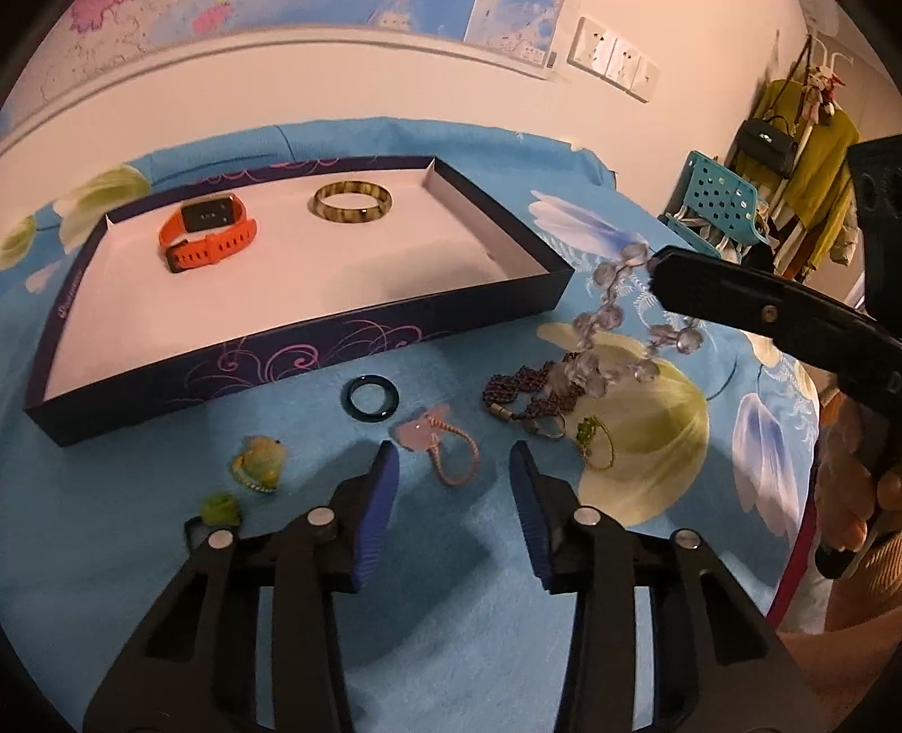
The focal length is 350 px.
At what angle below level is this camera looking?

49°.

